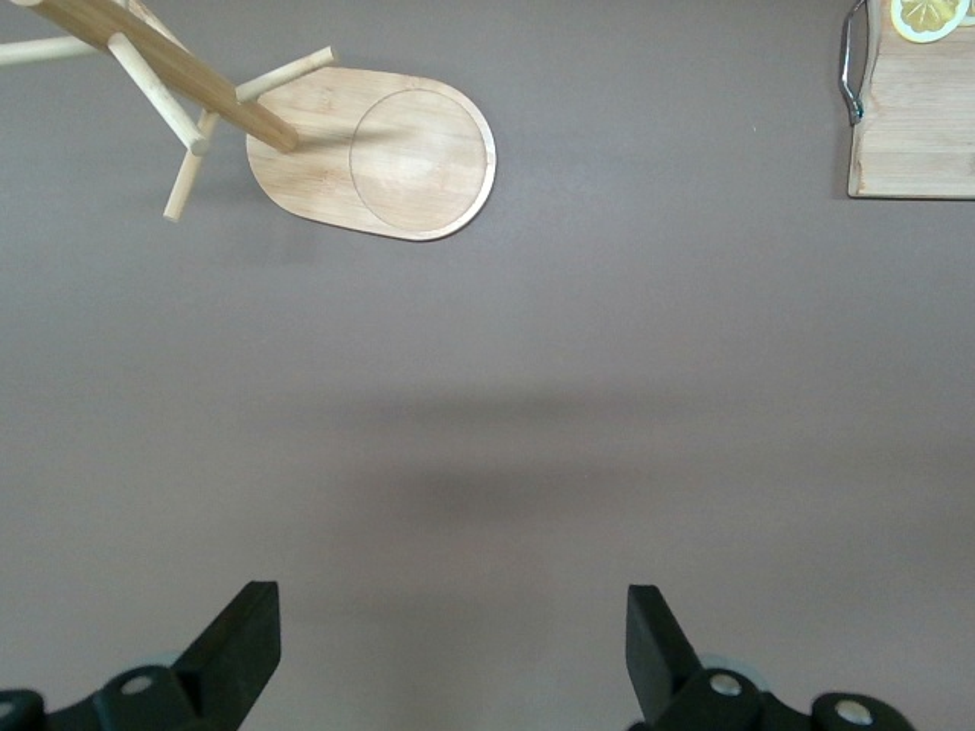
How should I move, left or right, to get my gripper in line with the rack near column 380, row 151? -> Left
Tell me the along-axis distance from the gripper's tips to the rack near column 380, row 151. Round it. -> 37 cm
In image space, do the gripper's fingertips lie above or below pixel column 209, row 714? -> Above
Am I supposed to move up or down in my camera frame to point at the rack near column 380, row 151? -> Up
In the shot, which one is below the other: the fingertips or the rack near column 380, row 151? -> The fingertips
